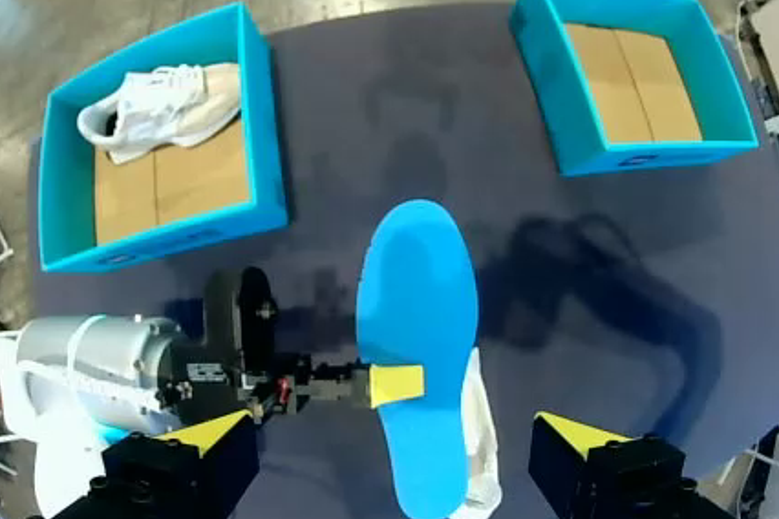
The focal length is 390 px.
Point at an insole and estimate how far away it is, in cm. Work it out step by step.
Location: (416, 291)
Endpoints: (364, 361), (467, 361)
Apparent size = 467 - 364 = 103 px
True size ≈ 7.4 cm
Depth = focal length · true size / apparent size = 390 · 7.4 / 103 = 28.0 cm
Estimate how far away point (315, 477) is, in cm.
53.2
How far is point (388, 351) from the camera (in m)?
0.265
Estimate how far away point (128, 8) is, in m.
1.278
